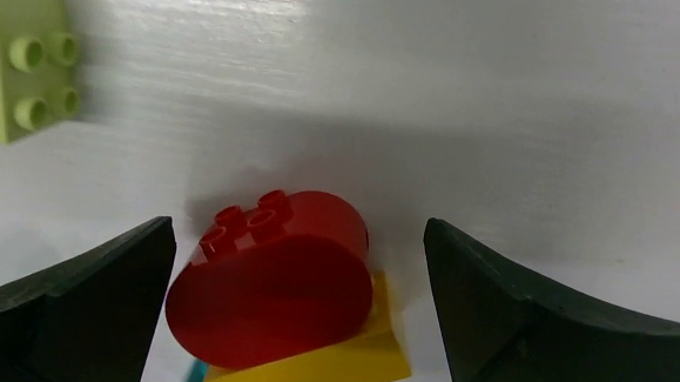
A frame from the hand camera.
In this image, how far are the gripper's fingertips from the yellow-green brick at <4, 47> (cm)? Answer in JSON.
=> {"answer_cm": 9.5}
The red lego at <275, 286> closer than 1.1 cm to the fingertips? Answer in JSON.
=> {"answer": false}
